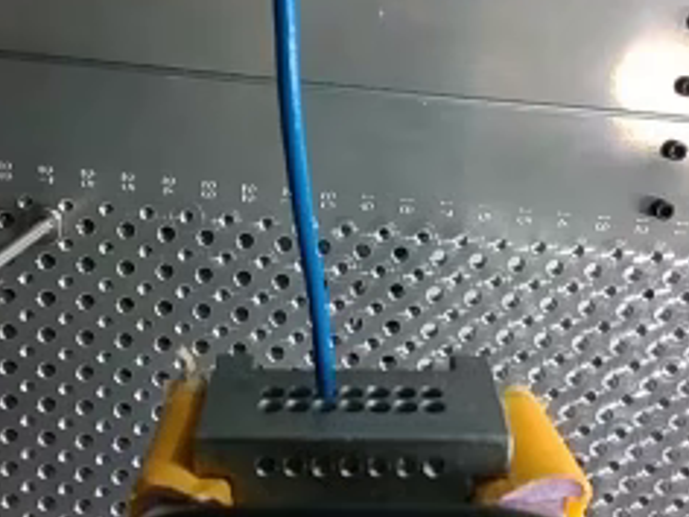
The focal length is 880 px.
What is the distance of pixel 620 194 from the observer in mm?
443

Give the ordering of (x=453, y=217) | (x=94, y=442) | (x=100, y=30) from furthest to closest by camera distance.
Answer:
1. (x=94, y=442)
2. (x=453, y=217)
3. (x=100, y=30)

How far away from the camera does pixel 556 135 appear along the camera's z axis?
43.5 cm

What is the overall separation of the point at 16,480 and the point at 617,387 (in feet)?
1.089

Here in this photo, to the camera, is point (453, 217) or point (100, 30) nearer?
point (100, 30)

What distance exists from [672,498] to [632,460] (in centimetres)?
3.5

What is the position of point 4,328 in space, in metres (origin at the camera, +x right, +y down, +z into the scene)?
(-0.179, 0.037, 0.460)

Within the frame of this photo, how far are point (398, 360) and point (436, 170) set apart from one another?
4.07 inches

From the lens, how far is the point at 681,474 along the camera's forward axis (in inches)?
19.19

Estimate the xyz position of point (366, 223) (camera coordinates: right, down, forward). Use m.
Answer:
(0.011, -0.018, 0.445)

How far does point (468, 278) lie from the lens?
45.4 cm

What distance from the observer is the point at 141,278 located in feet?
1.480

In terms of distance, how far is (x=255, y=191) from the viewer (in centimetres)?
44.0

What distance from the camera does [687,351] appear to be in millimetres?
468

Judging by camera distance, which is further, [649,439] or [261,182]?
[649,439]

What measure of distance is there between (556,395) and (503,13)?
202 millimetres

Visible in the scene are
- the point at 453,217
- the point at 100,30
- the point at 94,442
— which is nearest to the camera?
the point at 100,30

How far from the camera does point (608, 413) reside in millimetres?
478

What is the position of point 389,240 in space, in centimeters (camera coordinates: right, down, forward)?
(2.3, -0.9, 44.8)

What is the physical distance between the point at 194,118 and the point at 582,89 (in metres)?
0.189

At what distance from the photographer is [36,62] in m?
0.422

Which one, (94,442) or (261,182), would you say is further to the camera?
(94,442)

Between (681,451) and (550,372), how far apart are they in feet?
0.292
